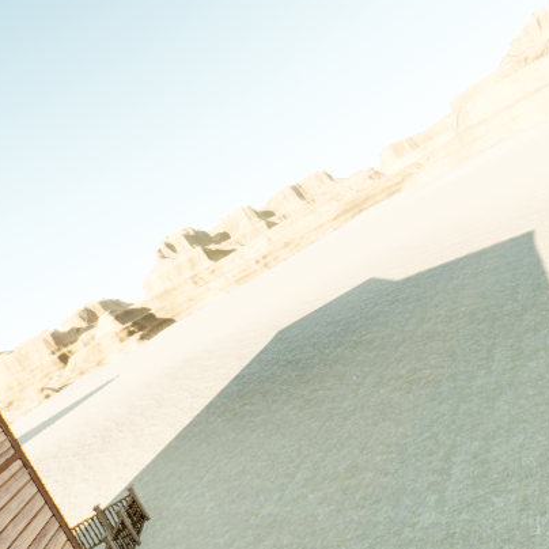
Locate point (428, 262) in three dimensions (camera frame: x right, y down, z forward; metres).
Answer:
(7.90, -0.59, 22.28)

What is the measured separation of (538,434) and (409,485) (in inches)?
88.5

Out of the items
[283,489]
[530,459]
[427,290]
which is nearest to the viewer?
[530,459]

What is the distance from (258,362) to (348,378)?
29.1ft

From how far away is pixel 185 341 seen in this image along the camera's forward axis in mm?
49773

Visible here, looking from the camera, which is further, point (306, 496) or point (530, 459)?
point (306, 496)

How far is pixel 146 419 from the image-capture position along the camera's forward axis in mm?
23182

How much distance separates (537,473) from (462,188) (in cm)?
4493

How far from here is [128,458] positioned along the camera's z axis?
18.1 metres

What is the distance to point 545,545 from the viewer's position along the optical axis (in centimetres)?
529

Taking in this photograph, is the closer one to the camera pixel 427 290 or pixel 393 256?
pixel 427 290

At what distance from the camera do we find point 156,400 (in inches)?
1042

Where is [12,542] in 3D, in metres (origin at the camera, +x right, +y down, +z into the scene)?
(-4.21, 4.32, 7.08)

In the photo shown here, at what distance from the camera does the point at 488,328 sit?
38.0ft

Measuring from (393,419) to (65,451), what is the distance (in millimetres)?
23793

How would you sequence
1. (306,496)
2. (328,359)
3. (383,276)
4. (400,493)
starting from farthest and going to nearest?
1. (383,276)
2. (328,359)
3. (306,496)
4. (400,493)

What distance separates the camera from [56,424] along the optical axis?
4138cm

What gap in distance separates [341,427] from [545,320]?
18.0 feet

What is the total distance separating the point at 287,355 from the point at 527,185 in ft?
65.1

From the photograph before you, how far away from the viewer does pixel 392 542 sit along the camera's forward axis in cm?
657

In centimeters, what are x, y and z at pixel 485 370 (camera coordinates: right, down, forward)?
(468, 212, 969)

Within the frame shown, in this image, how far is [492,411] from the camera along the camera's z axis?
8218 mm
